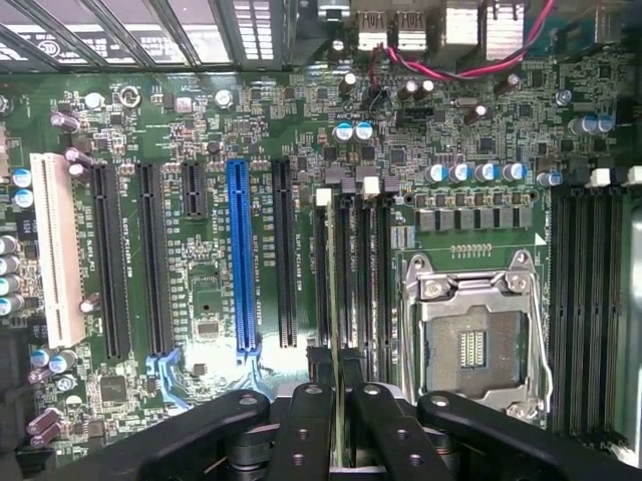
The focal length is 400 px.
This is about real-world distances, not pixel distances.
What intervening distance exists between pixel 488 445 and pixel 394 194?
117 millimetres

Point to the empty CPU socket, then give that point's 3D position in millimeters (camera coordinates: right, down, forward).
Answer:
(472, 347), at (80, 54, 207)

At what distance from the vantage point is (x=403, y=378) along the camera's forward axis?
20.5 centimetres

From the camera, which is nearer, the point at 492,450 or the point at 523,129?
the point at 492,450

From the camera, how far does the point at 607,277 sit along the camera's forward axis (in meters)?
0.210

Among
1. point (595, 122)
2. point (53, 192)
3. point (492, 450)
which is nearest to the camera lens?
point (492, 450)

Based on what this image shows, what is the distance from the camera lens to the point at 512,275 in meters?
0.203

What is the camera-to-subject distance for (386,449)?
7.9cm

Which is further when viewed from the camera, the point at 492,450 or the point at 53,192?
the point at 53,192

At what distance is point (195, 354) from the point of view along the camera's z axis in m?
0.196

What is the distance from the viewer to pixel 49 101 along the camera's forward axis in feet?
0.589

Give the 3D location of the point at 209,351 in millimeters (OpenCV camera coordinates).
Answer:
(-55, 53, 196)

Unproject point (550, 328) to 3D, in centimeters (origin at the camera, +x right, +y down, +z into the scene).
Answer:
(12.5, 4.5, 21.3)

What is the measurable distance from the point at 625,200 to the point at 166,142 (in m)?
0.236

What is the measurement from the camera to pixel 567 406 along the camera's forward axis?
0.703 feet

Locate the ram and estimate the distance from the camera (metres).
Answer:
[334, 329], 0.199 metres

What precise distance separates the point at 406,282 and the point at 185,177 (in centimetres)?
11.9

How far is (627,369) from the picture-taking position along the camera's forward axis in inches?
8.51
